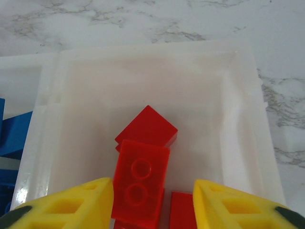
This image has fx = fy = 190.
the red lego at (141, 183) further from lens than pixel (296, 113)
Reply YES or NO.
NO
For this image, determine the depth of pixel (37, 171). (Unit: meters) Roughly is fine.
0.09
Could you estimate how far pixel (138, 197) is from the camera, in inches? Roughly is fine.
4
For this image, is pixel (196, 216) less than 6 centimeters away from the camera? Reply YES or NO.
NO
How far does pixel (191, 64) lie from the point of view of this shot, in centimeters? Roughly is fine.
12
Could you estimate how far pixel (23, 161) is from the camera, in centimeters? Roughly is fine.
10
